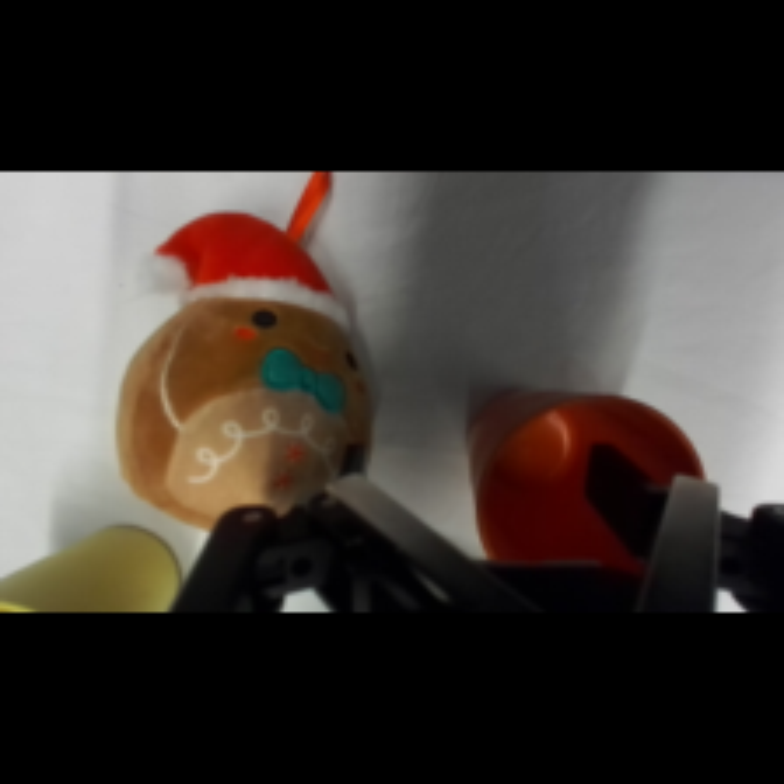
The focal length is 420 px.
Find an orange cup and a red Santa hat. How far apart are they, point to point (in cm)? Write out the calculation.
Orange cup: at (530, 453), depth ~ 21.9 cm
Red Santa hat: at (225, 253), depth ~ 15.8 cm
Gap across the image ~ 15.7 cm
Depth gap = 21.9 - 15.8 = 6.1 cm
Straight-line distance = sqrt(gap across the image**2 + depth gap**2) = sqrt(15.7**2 + 6.1**2) = 16.8 cm
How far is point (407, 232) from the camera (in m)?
0.20
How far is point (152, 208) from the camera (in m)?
0.20
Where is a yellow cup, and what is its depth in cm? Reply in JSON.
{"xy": [117, 568], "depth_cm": 19.2}
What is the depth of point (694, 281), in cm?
20.9
